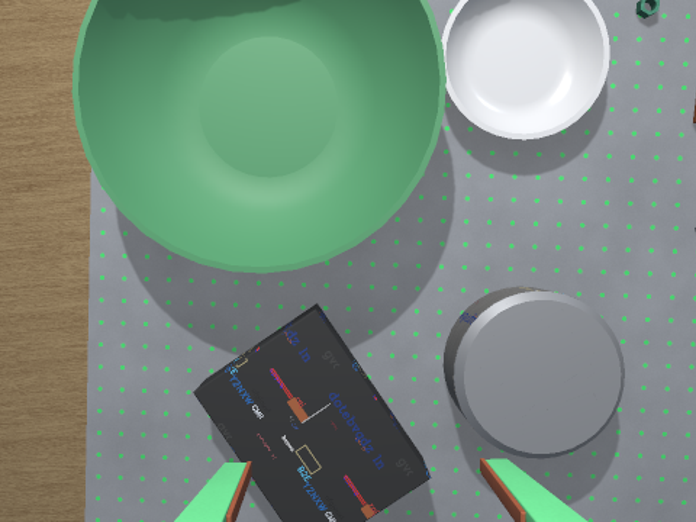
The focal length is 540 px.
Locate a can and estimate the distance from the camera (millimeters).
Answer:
(534, 371), 271 millimeters

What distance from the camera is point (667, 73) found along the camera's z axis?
303 millimetres

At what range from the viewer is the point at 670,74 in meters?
0.303

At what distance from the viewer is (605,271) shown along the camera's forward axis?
306mm

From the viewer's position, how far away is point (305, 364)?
27.3 centimetres

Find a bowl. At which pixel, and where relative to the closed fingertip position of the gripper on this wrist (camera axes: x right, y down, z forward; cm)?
(258, 121), offset (-5.4, -13.8, 13.4)

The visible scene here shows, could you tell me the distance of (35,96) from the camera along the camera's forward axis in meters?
1.196

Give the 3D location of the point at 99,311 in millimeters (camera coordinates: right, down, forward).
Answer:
(-142, 29, 299)

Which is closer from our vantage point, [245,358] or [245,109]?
[245,358]

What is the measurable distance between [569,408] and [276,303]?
160mm

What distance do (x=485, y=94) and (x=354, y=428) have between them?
0.191 m

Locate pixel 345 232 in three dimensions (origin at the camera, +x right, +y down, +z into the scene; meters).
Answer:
(-0.001, -0.014, 0.266)

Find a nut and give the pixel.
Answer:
[644,10]

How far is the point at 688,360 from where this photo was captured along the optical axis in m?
0.309

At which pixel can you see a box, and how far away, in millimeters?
(312,425), 275 millimeters

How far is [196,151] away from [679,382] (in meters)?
0.297

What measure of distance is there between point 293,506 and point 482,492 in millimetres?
109

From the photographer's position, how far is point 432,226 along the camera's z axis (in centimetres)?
30.2

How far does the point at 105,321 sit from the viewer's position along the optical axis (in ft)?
0.982

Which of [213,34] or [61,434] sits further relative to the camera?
[61,434]
